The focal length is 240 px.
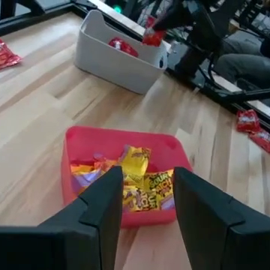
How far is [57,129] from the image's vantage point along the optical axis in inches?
15.44

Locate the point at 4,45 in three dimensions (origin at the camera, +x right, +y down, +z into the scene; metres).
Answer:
(-0.251, -0.170, 0.457)

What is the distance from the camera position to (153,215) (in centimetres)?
30.3

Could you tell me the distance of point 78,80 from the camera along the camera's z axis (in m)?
0.50

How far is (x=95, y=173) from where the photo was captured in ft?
1.00

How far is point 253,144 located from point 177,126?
232 millimetres

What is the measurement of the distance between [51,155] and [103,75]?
0.786 feet

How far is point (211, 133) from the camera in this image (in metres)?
0.58

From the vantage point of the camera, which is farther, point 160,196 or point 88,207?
point 160,196

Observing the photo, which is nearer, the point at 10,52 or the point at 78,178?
the point at 78,178

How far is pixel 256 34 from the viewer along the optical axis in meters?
1.68

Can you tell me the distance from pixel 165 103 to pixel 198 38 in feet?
0.64

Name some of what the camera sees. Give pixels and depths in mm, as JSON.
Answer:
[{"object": "red bin", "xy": [75, 146], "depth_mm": 342}]

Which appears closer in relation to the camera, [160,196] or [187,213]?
[187,213]

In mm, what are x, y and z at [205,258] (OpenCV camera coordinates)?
(22, 38, 75)

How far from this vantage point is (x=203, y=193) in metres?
0.08

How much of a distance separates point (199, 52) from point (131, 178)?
1.443ft

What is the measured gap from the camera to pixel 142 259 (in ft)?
1.03
